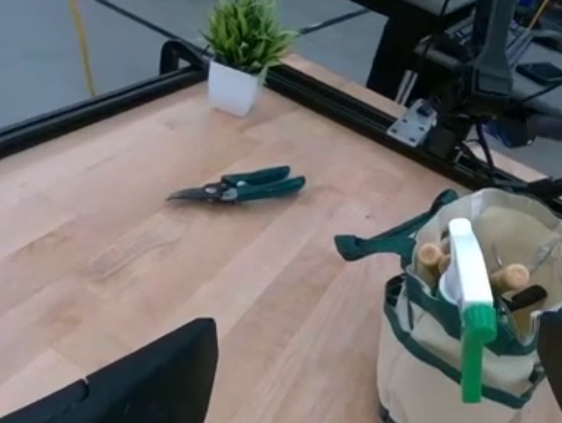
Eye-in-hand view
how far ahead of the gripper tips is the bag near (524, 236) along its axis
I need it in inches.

Approximately 12.5 in.

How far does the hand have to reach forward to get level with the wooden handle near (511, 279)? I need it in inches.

Approximately 8.2 in.

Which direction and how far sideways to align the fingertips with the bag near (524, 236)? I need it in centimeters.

Right: 16.7 cm.

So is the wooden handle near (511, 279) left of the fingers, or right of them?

Right.

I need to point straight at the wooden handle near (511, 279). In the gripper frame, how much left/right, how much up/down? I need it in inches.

Right: 4.5 in, down: 3.1 in.

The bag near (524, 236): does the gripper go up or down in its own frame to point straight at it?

Down.

